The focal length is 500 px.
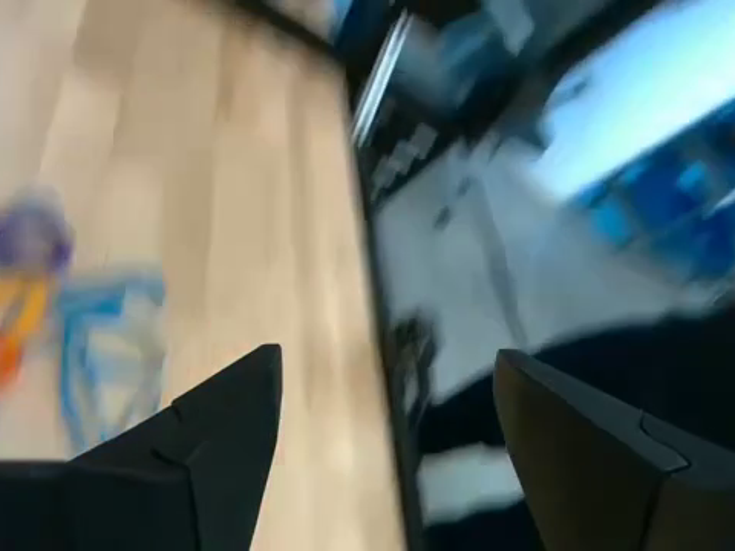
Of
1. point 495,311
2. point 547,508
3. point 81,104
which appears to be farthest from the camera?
point 495,311

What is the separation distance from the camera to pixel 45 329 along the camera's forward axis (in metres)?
0.291

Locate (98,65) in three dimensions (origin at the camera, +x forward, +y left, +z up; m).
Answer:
(0.406, 0.228, 0.179)

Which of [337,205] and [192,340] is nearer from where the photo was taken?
[192,340]

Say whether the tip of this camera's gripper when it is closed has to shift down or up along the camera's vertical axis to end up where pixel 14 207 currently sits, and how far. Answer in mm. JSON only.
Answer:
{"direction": "up", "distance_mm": 65}

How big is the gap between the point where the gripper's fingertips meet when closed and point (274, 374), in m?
0.026

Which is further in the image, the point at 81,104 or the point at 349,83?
the point at 349,83

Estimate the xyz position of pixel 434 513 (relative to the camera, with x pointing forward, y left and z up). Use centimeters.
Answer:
(43.5, -5.8, -20.9)

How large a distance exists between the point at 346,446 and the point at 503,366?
32.8 cm

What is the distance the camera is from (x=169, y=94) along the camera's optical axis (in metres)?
0.445

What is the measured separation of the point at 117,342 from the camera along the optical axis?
1.044ft

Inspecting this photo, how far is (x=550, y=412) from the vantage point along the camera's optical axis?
0.084m

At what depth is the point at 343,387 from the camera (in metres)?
0.431

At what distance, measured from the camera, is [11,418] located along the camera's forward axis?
0.261 meters

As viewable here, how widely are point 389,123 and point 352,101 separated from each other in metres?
0.086

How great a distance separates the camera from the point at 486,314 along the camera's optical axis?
6.466ft

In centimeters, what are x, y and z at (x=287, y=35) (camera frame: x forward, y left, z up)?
(60.4, 9.9, 29.4)

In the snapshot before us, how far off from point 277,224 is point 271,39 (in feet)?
0.894

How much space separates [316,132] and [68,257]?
0.326 meters

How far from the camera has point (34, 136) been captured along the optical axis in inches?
13.41

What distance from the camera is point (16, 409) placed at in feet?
0.867

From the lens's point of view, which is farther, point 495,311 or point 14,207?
point 495,311

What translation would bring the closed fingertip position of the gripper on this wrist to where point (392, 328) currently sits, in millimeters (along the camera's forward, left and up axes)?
(365, -20, -30)

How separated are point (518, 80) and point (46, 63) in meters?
0.583

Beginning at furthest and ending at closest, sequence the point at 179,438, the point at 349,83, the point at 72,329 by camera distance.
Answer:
the point at 349,83 > the point at 72,329 > the point at 179,438

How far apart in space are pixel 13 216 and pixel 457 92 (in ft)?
2.063

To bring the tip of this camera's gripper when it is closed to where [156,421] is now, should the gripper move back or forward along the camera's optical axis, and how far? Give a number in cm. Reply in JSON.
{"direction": "back", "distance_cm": 4.1}
